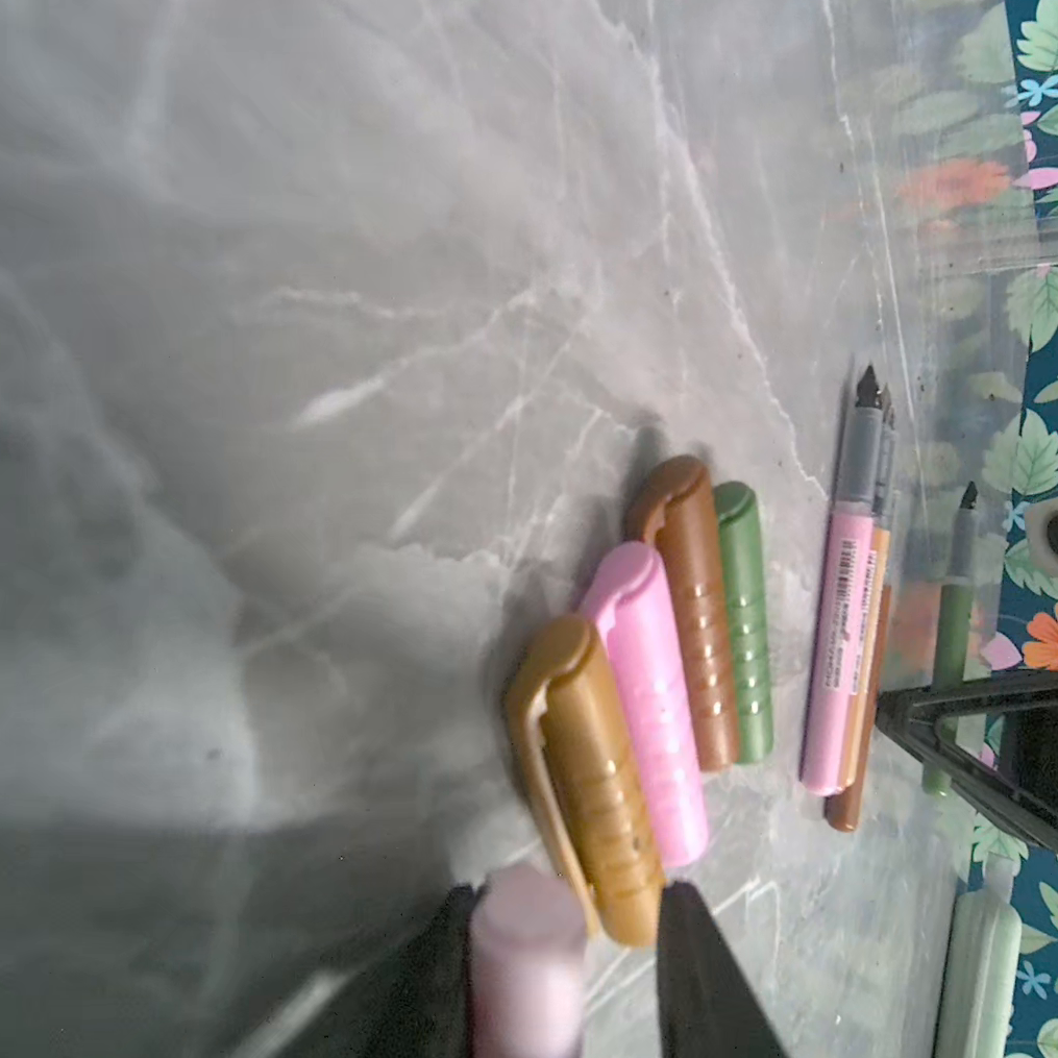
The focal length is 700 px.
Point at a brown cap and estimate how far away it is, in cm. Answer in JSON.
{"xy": [674, 522], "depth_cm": 12.0}
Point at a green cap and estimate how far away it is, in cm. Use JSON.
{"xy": [737, 509], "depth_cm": 13.6}
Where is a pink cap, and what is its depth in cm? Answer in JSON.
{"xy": [626, 600], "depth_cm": 10.9}
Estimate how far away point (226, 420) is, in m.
0.066
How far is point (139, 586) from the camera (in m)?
0.061
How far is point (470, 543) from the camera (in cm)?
9.3
